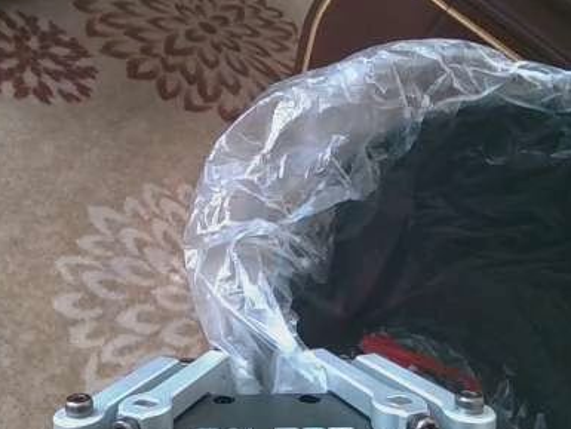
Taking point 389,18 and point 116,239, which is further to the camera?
point 116,239

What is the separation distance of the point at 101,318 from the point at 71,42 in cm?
50.5

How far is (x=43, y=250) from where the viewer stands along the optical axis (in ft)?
2.132

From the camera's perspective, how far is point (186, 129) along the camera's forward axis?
0.924 meters

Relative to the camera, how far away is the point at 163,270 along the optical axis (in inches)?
28.56

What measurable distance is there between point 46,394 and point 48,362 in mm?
33

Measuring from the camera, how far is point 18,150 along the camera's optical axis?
720 millimetres

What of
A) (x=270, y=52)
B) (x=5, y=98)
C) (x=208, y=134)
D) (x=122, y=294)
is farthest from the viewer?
(x=270, y=52)

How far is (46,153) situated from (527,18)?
57.7cm

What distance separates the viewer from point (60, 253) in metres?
0.659

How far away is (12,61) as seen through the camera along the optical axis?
816mm

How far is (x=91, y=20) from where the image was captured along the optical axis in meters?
0.979

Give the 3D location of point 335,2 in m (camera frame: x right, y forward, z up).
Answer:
(0.053, 0.635, 0.229)

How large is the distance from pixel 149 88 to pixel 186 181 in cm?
20.5

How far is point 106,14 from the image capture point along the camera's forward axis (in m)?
1.013

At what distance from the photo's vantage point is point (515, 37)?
1.929ft

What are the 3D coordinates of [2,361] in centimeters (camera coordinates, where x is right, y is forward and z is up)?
(-27.8, 54.8, -14.5)

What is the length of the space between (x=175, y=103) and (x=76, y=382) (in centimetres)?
51.9

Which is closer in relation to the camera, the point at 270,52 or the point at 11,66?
the point at 11,66

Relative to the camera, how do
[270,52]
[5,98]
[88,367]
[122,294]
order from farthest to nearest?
1. [270,52]
2. [5,98]
3. [122,294]
4. [88,367]

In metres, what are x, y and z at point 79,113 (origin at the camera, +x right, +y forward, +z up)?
(-0.299, 0.820, 0.147)

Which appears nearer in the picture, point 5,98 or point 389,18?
point 389,18

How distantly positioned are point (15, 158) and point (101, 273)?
193 millimetres
